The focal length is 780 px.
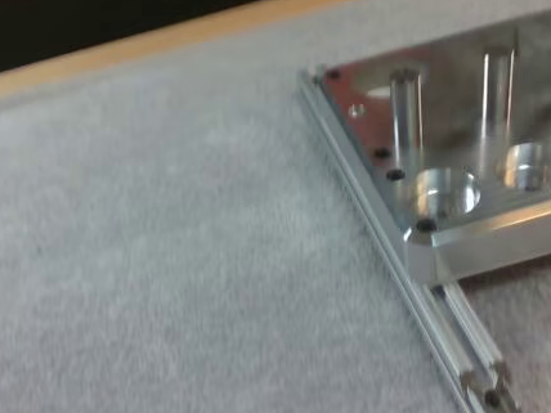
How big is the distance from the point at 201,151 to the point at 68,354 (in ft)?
0.63

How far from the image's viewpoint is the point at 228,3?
1.06m

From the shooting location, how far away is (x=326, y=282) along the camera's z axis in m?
0.46

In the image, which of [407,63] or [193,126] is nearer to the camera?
[407,63]

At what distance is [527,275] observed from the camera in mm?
438

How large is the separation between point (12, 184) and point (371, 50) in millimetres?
302

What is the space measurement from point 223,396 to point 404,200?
0.14m

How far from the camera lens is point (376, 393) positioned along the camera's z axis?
39.4cm

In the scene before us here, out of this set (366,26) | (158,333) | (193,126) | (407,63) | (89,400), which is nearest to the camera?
(89,400)

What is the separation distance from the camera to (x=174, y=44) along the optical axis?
71.8cm

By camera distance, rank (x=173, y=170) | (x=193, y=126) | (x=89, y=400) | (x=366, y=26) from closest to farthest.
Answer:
1. (x=89, y=400)
2. (x=173, y=170)
3. (x=193, y=126)
4. (x=366, y=26)

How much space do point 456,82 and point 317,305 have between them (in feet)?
0.55

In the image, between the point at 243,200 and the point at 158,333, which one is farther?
the point at 243,200

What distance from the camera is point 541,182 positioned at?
16.47 inches

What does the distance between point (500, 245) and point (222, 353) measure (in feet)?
0.53

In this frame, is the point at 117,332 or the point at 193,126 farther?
the point at 193,126

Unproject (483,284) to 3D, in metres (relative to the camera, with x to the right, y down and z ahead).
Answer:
(0.117, 0.044, 0.438)

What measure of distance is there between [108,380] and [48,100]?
0.32m

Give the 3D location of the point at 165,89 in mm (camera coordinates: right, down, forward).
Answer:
(-90, -96, 656)

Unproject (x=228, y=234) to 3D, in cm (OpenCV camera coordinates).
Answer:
(-3.0, 1.8, 50.4)

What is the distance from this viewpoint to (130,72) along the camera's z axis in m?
0.69

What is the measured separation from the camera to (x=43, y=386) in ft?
1.42

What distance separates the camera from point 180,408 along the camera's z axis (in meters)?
0.41
